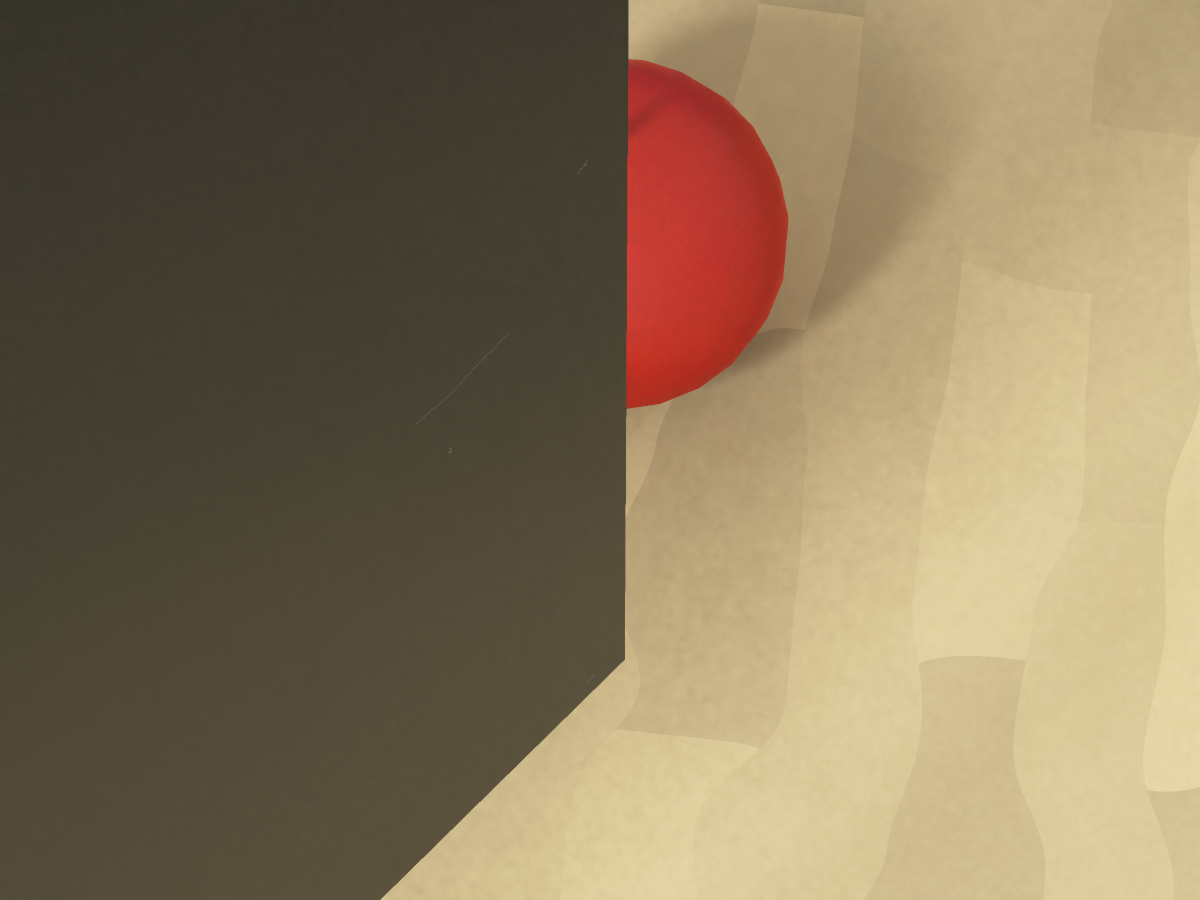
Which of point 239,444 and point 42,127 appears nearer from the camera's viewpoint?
point 42,127

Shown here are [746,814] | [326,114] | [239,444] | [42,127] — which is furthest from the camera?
[746,814]

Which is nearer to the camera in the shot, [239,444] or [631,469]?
[239,444]

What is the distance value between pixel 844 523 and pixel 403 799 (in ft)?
0.70

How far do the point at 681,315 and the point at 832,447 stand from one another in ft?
0.17

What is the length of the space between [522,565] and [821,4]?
29.2cm

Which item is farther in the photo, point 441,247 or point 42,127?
point 441,247

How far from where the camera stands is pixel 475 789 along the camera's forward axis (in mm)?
416

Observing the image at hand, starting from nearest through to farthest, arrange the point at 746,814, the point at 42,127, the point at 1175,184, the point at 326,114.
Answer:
the point at 42,127
the point at 326,114
the point at 746,814
the point at 1175,184

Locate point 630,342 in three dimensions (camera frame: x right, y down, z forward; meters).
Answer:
(0.005, -0.018, 0.567)

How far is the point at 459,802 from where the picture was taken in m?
0.41

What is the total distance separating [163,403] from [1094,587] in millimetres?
335

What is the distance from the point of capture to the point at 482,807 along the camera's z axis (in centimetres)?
57.2

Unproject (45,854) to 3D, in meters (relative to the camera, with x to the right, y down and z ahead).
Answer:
(-0.053, 0.038, 0.323)

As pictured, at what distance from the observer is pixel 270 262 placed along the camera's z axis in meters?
0.28

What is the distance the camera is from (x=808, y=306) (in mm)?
616

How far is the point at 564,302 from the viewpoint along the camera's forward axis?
33.4 centimetres

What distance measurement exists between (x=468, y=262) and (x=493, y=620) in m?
0.08

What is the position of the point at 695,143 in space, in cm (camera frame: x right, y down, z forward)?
(1.6, -5.1, 56.9)

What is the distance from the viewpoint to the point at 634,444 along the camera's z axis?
60.4cm

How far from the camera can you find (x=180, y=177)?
25.7 centimetres

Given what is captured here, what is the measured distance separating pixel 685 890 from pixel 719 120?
5.11 inches

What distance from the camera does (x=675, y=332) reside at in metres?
0.57
